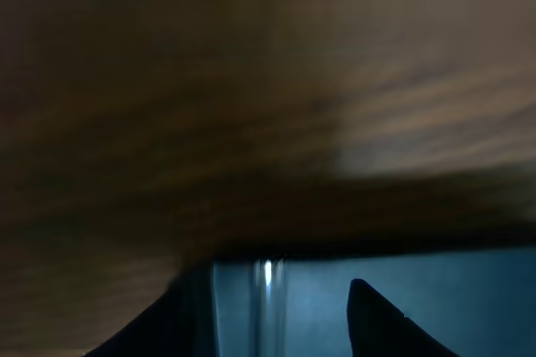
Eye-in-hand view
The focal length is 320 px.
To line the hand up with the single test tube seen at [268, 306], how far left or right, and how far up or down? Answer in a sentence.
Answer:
Move 0.2 cm to the left and 4.6 cm down to align with the single test tube seen at [268, 306].
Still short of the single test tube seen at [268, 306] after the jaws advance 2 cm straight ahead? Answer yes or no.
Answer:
Yes.
